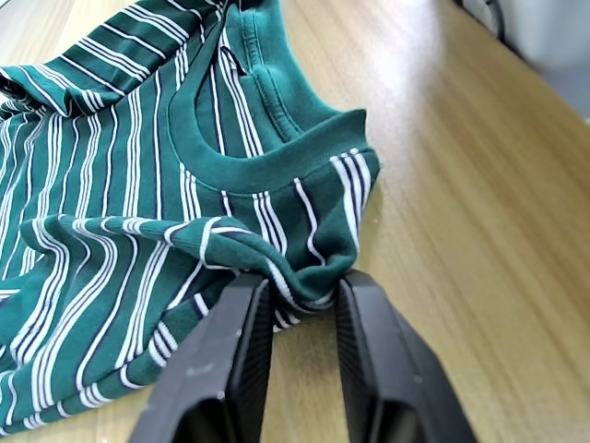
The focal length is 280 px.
How far off is the point at column 376, row 255 from whoever took this picture? (in meters) Round it. Digits only.
0.10
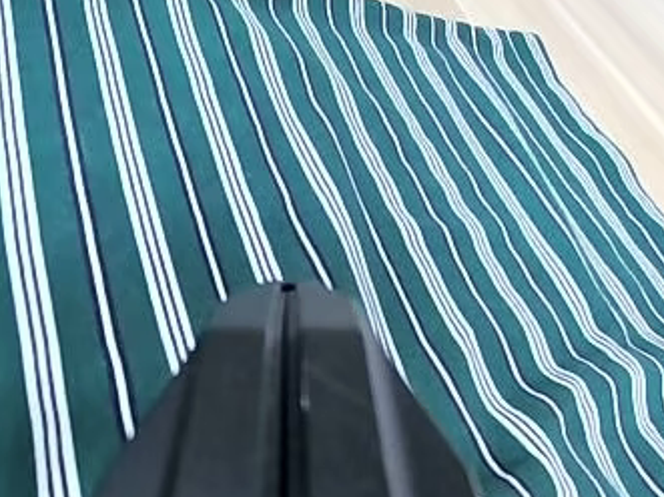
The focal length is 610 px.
How far off is the striped cloth at column 83, row 137 from whoever took this picture? (in meters) Round it. Digits only.
0.20
